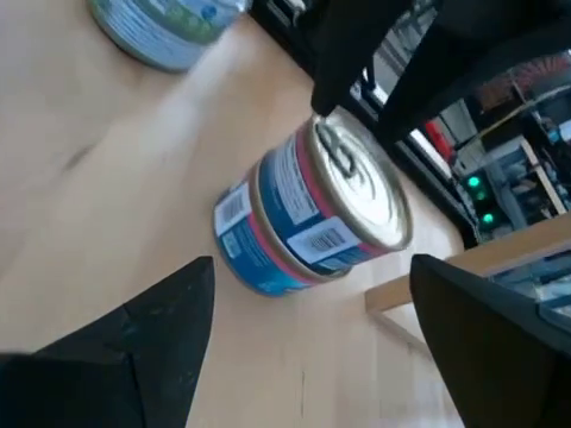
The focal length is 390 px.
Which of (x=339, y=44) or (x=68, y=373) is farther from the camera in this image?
(x=339, y=44)

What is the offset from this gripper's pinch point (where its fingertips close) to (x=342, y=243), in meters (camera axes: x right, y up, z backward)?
(0.019, 0.004, -0.072)

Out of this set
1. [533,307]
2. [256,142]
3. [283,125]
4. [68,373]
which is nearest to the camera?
[68,373]

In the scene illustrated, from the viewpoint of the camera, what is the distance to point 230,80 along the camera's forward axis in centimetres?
31.7

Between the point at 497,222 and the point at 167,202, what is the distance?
11.113 ft

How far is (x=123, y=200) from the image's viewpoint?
0.188 metres

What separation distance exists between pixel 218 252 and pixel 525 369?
0.172 meters

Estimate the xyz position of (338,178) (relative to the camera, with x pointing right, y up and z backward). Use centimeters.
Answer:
(2.4, 1.6, -17.8)

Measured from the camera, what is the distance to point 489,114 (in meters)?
3.551

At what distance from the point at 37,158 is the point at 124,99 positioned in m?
0.071

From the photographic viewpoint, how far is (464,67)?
144 mm

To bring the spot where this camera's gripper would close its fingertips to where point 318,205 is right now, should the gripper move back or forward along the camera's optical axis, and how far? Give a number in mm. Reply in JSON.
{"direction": "forward", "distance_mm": 67}

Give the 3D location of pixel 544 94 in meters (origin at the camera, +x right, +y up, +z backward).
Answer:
(2.160, 0.999, -3.275)

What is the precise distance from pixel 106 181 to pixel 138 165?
2.3 centimetres

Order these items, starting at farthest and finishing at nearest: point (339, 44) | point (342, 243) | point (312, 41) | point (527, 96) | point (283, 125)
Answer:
point (527, 96) > point (312, 41) > point (283, 125) > point (342, 243) > point (339, 44)

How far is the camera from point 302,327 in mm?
243

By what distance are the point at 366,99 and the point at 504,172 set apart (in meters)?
3.289

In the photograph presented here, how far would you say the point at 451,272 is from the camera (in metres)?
0.093

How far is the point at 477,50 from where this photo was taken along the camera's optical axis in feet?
0.467

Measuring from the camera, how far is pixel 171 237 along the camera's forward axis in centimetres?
20.0

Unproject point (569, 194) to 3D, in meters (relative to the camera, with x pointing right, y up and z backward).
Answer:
(2.198, 0.153, -3.051)

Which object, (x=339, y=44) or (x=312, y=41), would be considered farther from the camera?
(x=312, y=41)

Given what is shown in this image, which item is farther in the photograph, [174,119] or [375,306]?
[375,306]

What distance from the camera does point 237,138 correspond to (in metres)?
0.285

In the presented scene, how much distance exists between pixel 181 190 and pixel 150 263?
0.052 m

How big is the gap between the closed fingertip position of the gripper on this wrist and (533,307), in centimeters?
5.3

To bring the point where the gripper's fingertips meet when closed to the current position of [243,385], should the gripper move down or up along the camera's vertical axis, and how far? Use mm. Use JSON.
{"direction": "down", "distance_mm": 67}
